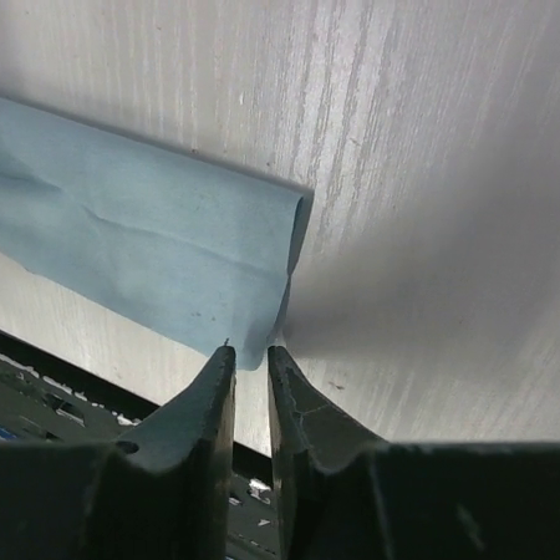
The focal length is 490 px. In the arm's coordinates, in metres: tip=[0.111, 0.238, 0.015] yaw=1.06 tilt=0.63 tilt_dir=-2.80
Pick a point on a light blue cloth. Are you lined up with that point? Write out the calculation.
Light blue cloth: at (173, 239)
Where the gripper would land, going straight down: (261, 345)
Error right in the picture ≈ -0.031 m
Error up in the picture ≈ 0.031 m
Picture right, in the arm's axes = (cos(yaw), sin(yaw)) = (cos(1.06), sin(1.06)) = (0.489, 0.872)
Picture up, in the arm's axes = (-sin(yaw), cos(yaw)) = (-0.872, 0.489)
Move = error right × picture right + error up × picture up = -0.031 × (0.489, 0.872) + 0.031 × (-0.872, 0.489) = (-0.042, -0.012) m
Target = tip + move = (0.111, 0.238) + (-0.042, -0.012) = (0.069, 0.226) m
Length of the move = √((-0.042)² + (-0.012)²) = 0.044 m
Lined up (within 0.02 m)? 0.044 ≥ 0.02, so no
